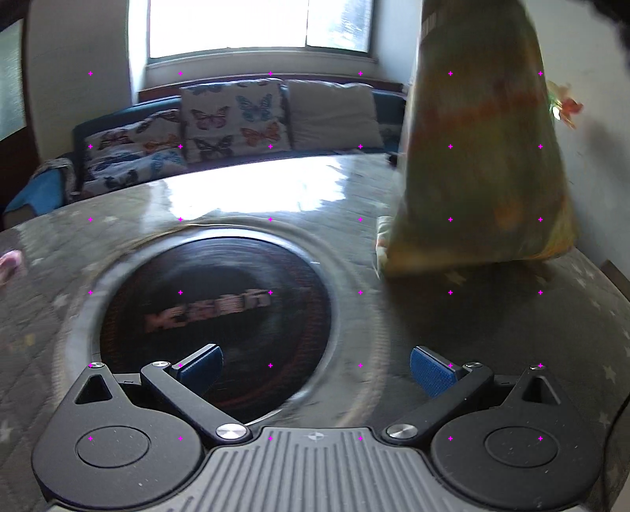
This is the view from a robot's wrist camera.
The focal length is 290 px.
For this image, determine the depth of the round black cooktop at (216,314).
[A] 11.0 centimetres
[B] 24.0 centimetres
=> [B] 24.0 centimetres
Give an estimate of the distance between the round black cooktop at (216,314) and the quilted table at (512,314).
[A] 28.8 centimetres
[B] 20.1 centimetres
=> [A] 28.8 centimetres
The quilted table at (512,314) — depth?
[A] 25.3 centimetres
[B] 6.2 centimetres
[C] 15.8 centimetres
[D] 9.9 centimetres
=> [A] 25.3 centimetres
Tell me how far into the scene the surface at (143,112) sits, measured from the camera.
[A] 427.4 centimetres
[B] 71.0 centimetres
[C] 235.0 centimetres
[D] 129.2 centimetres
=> [D] 129.2 centimetres
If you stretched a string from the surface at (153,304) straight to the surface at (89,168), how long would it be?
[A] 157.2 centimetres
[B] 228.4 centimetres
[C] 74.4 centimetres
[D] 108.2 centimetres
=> [A] 157.2 centimetres
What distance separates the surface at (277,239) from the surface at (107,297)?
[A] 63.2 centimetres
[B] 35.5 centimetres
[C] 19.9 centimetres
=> [C] 19.9 centimetres
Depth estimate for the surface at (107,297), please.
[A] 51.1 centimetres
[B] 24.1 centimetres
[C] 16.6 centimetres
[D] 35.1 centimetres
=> [B] 24.1 centimetres
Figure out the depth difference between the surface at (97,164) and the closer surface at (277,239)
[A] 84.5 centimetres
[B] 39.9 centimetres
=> [A] 84.5 centimetres
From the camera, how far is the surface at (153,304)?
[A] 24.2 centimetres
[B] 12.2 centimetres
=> [A] 24.2 centimetres
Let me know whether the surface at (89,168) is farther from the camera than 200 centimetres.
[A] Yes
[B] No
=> [B] No
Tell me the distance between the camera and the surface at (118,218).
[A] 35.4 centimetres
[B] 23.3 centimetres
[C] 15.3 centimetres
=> [A] 35.4 centimetres
